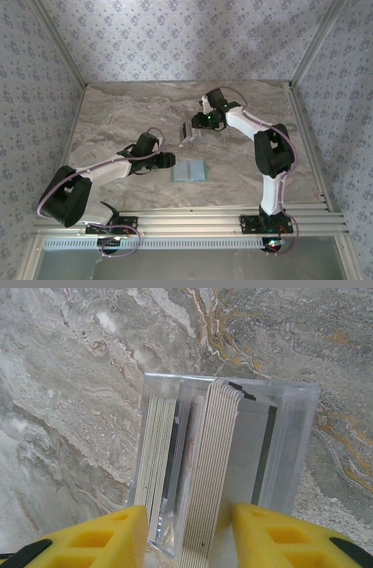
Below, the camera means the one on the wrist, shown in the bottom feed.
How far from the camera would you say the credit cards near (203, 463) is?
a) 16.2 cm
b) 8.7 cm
b) 8.7 cm
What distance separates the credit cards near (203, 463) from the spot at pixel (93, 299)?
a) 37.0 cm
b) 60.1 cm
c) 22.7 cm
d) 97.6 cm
c) 22.7 cm
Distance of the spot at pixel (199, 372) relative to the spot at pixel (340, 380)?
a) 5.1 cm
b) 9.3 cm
b) 9.3 cm
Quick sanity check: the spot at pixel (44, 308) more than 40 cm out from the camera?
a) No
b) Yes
a) No
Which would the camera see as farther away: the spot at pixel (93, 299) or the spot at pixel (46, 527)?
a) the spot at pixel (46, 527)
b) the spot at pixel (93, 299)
a) the spot at pixel (46, 527)
